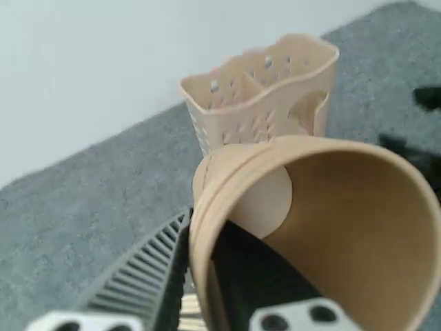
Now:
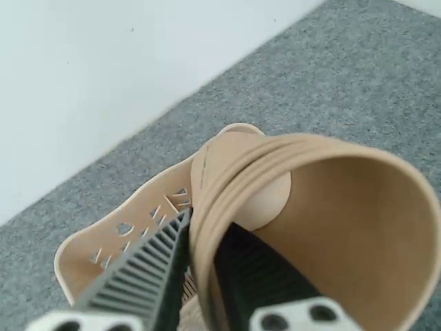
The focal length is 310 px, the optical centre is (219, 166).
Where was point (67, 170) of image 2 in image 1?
[161, 102]
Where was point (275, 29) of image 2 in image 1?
[331, 20]
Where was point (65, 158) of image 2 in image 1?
[162, 91]
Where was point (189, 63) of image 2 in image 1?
[259, 33]
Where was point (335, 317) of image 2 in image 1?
on the gripper
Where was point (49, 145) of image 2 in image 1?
[154, 76]
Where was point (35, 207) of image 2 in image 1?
[135, 125]
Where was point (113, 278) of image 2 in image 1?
on the gripper
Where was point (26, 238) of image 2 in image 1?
[128, 141]
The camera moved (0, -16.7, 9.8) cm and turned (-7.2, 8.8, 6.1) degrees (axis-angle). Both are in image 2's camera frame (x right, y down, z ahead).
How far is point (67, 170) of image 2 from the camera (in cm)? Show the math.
Match in image 1: (161, 102)
Lens distortion: small
With the camera's turn undone = (161, 102) rotated by (7.2, -8.8, -6.1) degrees = (98, 66)
Parallax in y = 66 - 170 = -104 px
Pixels from centre = 66 - 166 = -100 px
Depth = (focal length × move down - pixels from centre × move ahead) / parallax = (310 × (-16.7) - (-100) × 9.8) / (-104) = (-5177 - (-980)) / (-104) = -4197 / (-104) = 40.4 cm
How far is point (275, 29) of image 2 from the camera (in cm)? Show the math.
Match in image 1: (331, 20)
Lens distortion: small
With the camera's turn undone = (331, 20) rotated by (7.2, -8.8, -6.1) degrees = (267, -33)
Parallax in y = -33 - 29 = -62 px
Pixels from centre = -33 - 166 = -199 px
Depth = (focal length × move down - pixels from centre × move ahead) / parallax = (310 × (-16.7) - (-199) × 9.8) / (-62) = (-5177 - (-1950.2)) / (-62) = -3226.8 / (-62) = 52.0 cm
